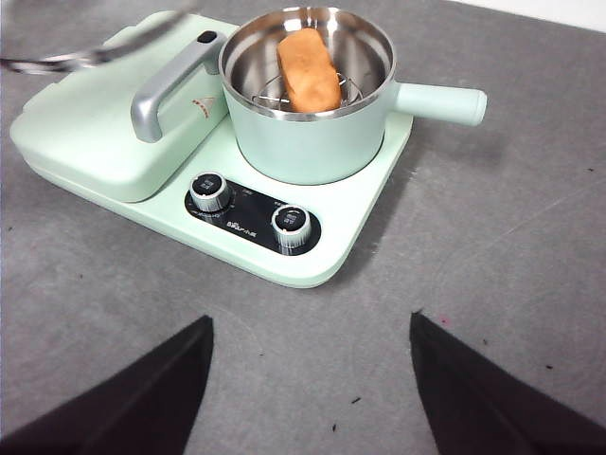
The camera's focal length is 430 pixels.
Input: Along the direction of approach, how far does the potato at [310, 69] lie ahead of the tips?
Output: Approx. 29.5 cm
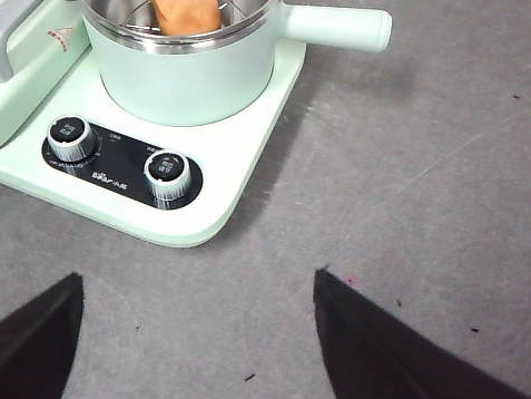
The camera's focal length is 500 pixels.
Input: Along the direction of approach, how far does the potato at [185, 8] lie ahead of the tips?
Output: Approx. 29.3 cm
